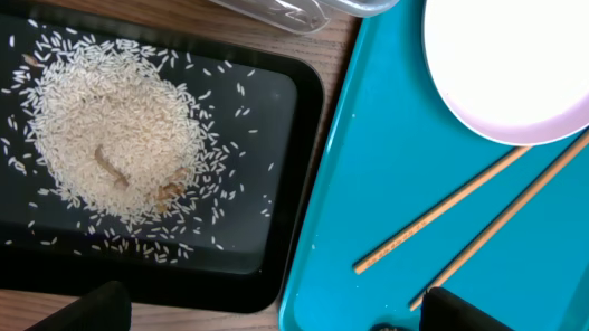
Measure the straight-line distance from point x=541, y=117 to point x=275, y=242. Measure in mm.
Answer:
241 mm or so.
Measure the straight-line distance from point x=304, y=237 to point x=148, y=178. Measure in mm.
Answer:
131 mm or so.
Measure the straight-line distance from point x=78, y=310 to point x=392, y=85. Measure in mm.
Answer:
261 mm or so.
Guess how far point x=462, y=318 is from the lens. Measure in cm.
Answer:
The camera is 7.7 cm from point x=462, y=318.
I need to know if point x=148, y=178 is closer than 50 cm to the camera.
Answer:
yes
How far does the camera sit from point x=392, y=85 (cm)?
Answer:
I'd estimate 28.5 cm.
